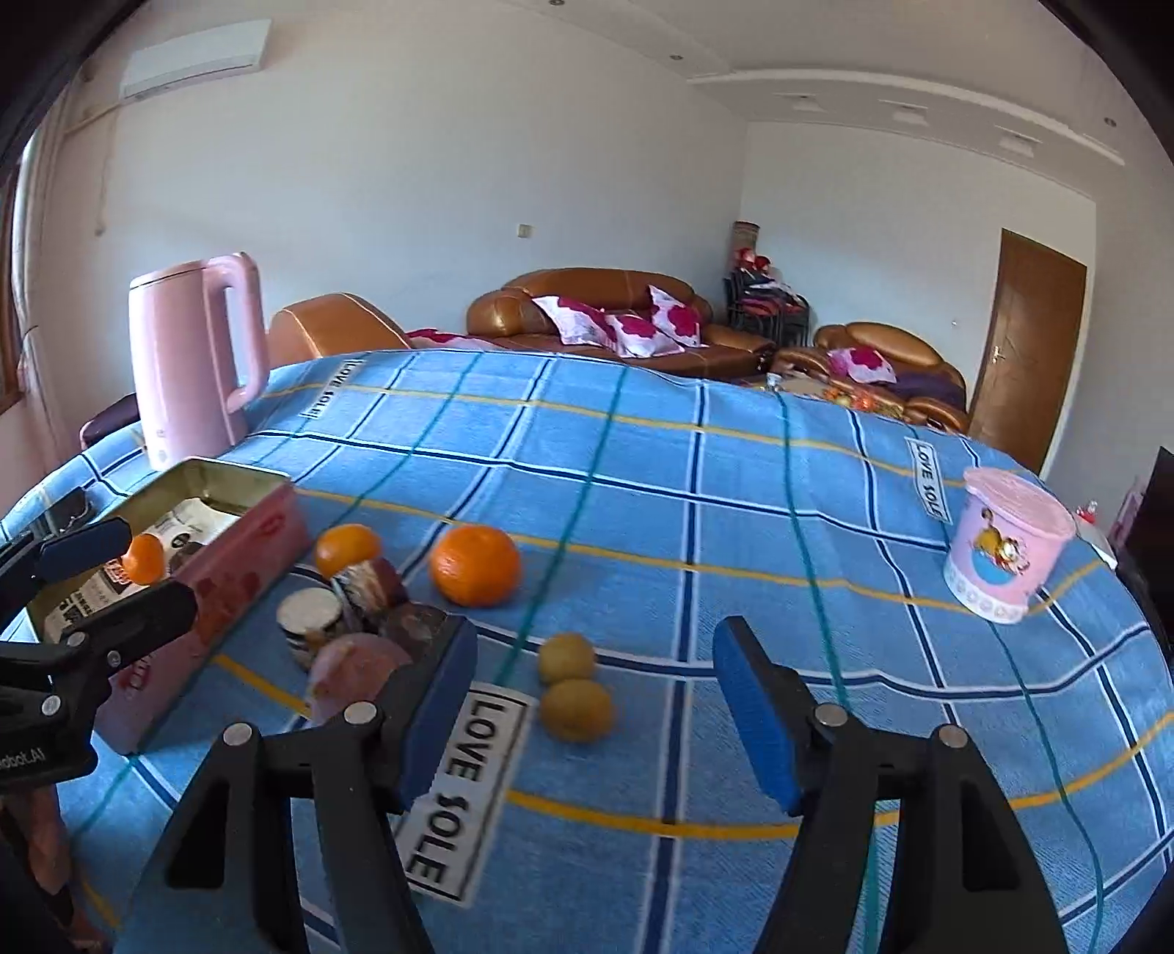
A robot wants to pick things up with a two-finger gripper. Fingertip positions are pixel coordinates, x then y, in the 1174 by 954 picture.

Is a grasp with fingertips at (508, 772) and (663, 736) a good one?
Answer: No

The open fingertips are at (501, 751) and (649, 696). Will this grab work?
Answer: Yes

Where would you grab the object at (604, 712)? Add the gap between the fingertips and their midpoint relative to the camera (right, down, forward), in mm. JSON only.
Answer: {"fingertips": [[496, 735], [648, 696]], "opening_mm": 65, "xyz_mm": [-7, 85, 166]}

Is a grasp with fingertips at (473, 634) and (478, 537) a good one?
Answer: Yes

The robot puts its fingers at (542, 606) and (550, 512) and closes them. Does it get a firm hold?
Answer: No

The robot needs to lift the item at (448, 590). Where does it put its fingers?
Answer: [[417, 574], [539, 573]]

